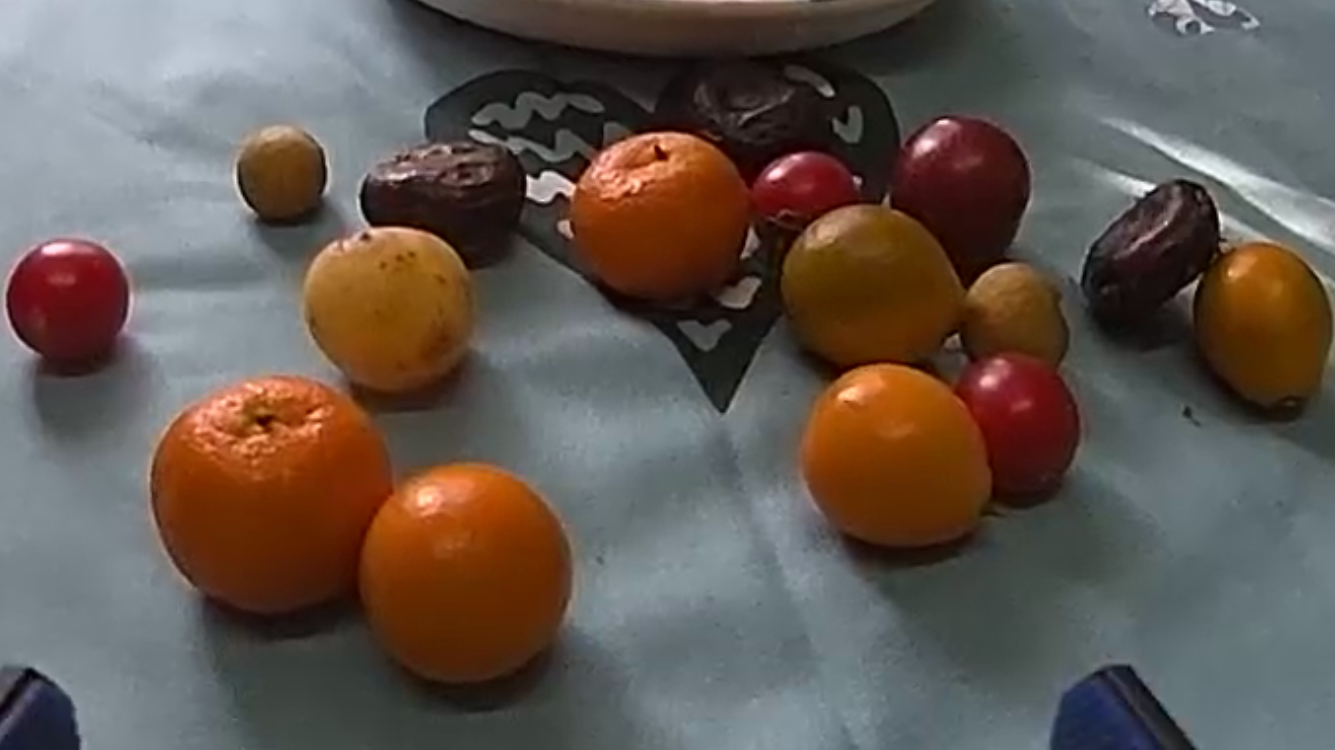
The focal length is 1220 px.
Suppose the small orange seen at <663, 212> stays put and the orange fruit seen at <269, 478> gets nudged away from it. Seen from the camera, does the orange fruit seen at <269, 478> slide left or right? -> Left
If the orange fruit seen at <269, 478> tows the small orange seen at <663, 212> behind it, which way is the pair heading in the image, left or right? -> Left
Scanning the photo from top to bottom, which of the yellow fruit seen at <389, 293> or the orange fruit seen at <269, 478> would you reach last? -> The orange fruit
